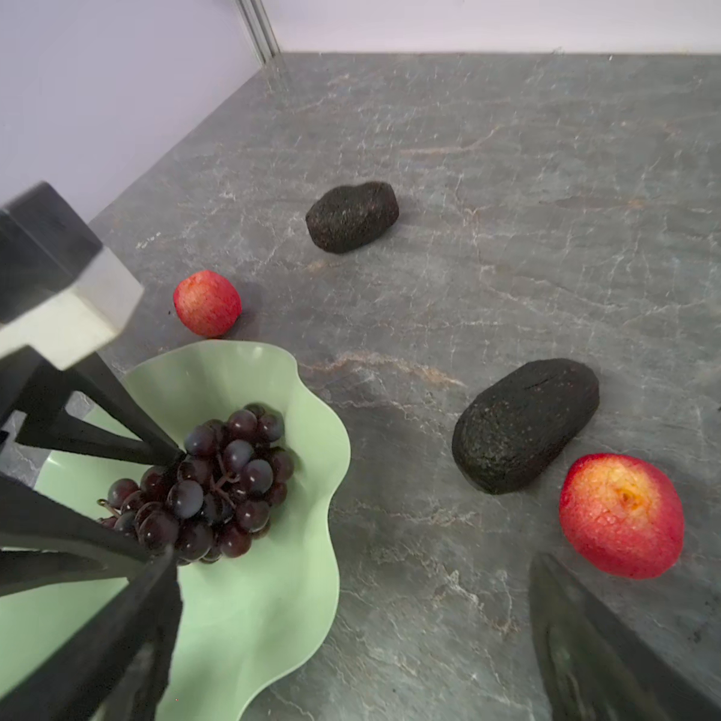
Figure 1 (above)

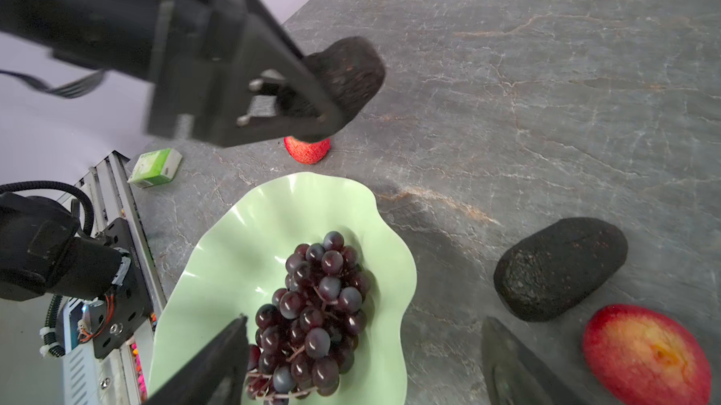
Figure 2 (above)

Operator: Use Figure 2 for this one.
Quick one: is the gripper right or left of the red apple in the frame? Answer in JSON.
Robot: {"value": "left"}
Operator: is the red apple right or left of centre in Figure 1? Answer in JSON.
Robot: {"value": "right"}
